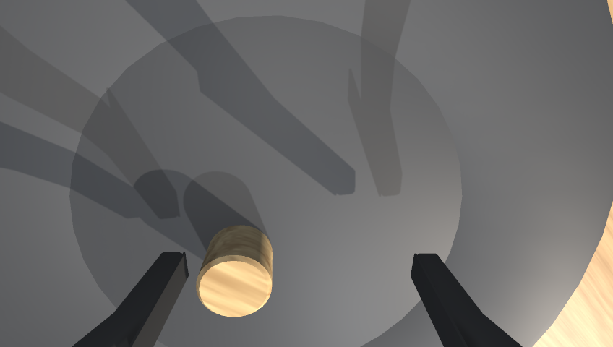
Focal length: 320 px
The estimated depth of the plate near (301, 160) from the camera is 111 millimetres.
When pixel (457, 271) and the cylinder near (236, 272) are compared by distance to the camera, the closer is the cylinder near (236, 272).
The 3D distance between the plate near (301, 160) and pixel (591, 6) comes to 98 millimetres.
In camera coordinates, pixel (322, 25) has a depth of 97 millimetres.
